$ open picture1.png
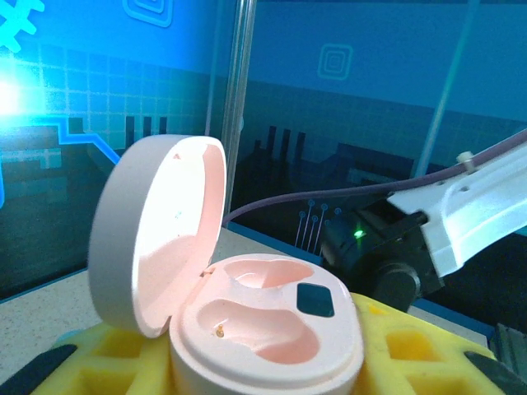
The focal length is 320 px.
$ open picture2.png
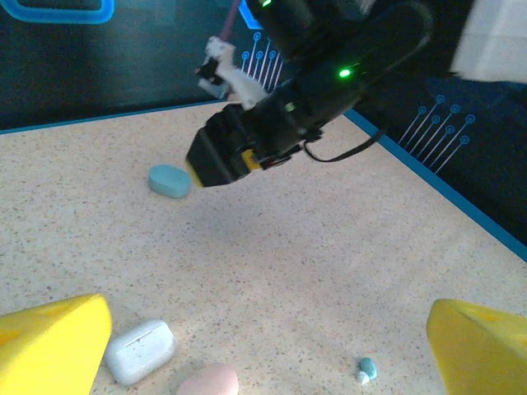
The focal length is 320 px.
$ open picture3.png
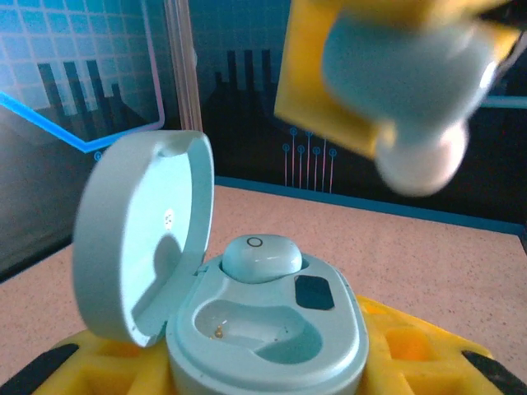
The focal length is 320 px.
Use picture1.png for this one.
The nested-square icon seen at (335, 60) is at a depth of 72.8 cm.
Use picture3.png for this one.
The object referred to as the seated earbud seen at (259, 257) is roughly 2.1 cm long.
